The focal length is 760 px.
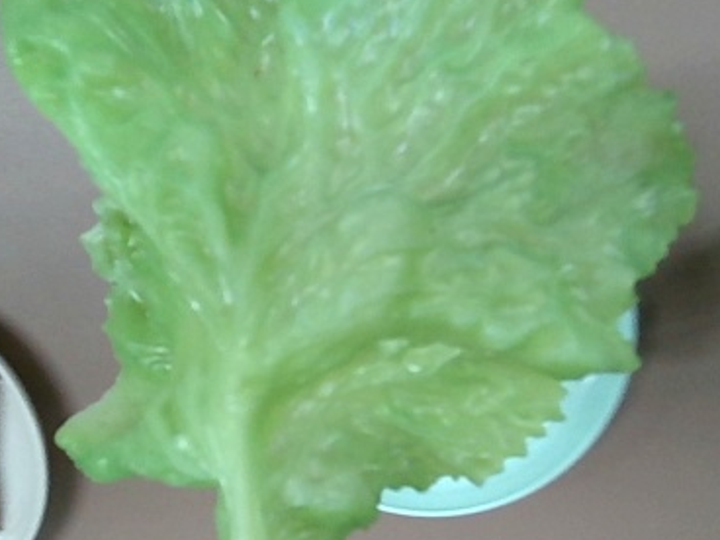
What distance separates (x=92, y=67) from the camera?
0.436ft

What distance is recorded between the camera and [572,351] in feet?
0.433

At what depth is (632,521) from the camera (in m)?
0.408

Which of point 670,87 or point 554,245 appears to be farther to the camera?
point 670,87

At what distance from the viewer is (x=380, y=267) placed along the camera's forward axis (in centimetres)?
12.8

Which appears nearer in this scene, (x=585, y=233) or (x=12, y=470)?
(x=585, y=233)

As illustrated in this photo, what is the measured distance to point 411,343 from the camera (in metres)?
0.131

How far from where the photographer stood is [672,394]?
39.0cm

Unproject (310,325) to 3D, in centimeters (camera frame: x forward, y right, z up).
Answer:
(12.6, -0.8, -0.9)

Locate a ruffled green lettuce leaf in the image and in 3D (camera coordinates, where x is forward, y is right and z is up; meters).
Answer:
[351,231], at (0.130, -0.001, 0.006)

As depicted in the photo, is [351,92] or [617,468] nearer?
[351,92]

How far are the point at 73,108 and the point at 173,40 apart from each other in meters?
0.021

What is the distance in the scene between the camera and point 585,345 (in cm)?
13.2

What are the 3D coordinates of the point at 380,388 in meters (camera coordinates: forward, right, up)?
(0.131, 0.004, -0.021)

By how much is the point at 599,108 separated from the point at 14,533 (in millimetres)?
439

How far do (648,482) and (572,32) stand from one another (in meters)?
0.333

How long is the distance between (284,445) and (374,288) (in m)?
0.031

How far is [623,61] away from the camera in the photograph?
0.439 ft
